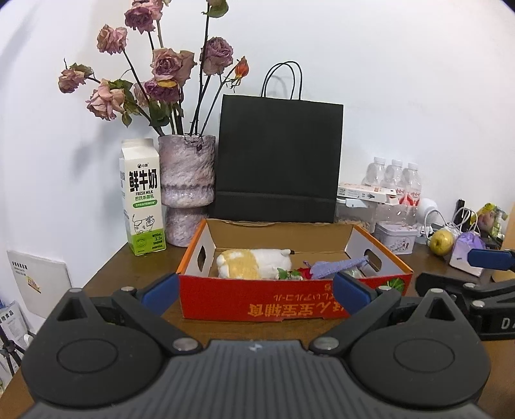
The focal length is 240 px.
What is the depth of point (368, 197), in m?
0.477
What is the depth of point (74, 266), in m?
0.631
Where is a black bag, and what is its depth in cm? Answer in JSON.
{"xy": [277, 159], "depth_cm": 46.6}
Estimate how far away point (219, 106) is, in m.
0.528
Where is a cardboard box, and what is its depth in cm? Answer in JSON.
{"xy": [208, 297], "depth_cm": 27.4}
